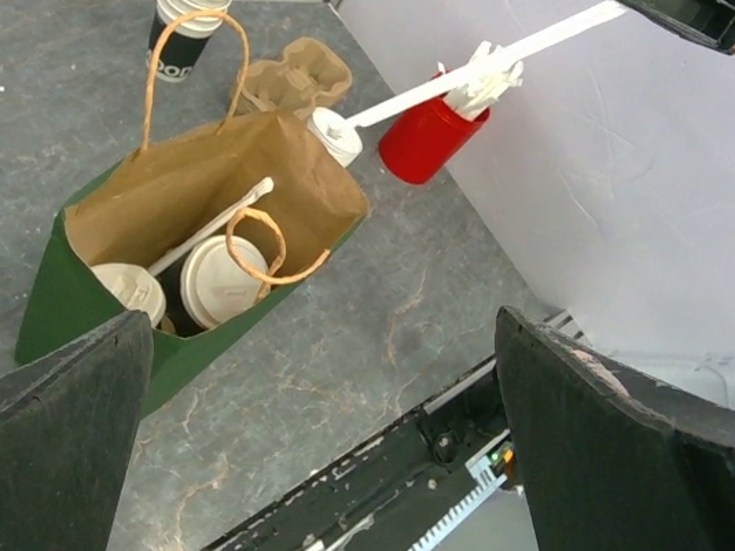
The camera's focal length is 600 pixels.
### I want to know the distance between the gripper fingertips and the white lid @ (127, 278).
384 mm

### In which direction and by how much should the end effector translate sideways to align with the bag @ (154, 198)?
left by 137 mm

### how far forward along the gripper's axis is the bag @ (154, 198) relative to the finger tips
256 mm

